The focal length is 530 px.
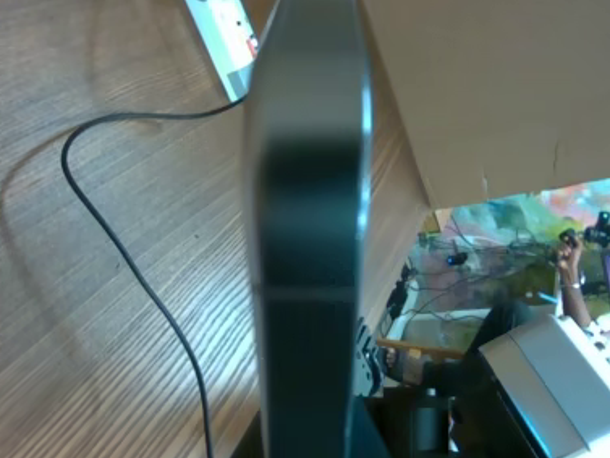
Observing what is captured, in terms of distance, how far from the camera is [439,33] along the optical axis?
0.822m

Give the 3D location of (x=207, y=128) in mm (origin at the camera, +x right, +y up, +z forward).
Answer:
(-94, 97, 512)

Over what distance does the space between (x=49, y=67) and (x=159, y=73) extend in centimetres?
10.6

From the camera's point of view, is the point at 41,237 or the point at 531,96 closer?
the point at 41,237

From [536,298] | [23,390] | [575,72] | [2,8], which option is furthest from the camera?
[536,298]

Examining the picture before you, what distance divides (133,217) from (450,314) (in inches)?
84.79

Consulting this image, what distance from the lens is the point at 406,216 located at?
893 millimetres

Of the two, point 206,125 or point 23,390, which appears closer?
point 23,390

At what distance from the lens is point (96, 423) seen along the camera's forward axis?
1.234 ft

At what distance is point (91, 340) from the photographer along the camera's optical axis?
38.1 cm

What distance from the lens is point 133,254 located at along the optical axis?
421 mm

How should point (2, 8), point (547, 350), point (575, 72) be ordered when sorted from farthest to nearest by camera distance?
point (575, 72) > point (2, 8) > point (547, 350)

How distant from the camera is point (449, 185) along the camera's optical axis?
3.134ft

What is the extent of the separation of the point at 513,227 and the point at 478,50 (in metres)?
1.845

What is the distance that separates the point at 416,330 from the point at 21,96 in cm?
226.6

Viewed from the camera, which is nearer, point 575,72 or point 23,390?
point 23,390

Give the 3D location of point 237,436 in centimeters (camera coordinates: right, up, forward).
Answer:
(-6.4, -19.5, 49.1)

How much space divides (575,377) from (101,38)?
41.8cm

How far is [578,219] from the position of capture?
2.384 m

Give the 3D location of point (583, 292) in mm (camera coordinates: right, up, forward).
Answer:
(1242, -282, 2302)

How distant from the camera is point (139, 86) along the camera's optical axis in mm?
448

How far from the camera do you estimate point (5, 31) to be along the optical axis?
0.358 m

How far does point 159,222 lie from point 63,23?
0.168m
